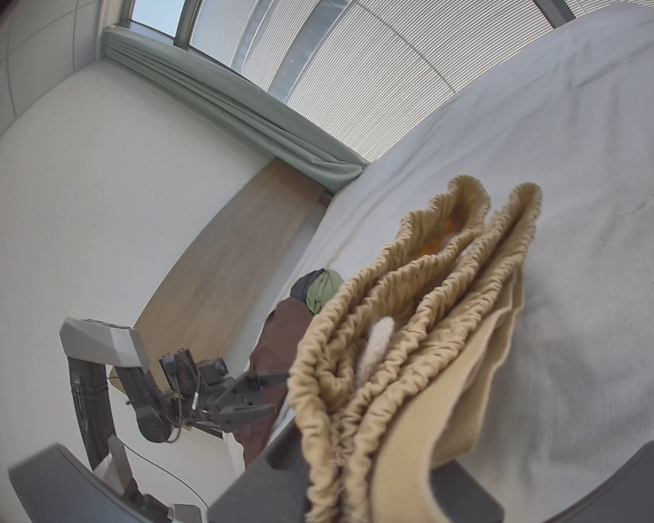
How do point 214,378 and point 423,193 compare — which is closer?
point 214,378

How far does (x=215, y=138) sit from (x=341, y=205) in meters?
0.970

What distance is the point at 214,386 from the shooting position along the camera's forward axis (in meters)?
0.264

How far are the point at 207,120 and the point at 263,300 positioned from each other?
127.3 centimetres

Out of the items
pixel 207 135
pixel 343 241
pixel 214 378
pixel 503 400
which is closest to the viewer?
pixel 503 400

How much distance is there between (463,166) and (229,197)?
1.128 m

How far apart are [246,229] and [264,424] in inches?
35.99

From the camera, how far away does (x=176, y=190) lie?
3.292ft

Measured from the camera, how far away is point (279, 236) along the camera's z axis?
3.805 feet

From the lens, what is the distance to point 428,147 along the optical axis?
0.564 meters

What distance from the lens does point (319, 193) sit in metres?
1.391

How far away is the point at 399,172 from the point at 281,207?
76.5 centimetres

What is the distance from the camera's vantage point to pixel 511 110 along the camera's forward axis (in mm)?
297

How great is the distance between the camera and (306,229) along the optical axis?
4.142 feet

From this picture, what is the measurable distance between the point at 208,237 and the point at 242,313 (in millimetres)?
398

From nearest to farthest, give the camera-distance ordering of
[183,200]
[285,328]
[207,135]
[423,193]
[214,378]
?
[214,378], [423,193], [285,328], [183,200], [207,135]

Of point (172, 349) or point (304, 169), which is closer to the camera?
point (172, 349)

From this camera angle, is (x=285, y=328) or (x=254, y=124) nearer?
(x=285, y=328)

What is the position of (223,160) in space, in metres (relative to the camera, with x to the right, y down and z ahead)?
(-0.633, -0.607, 1.197)

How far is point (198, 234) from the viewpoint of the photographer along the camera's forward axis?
3.211ft

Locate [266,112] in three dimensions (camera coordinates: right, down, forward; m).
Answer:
(-0.355, -0.840, 1.088)

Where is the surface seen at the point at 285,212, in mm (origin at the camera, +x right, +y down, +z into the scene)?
(-241, -282, 1233)

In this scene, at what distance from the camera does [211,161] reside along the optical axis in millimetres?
1158
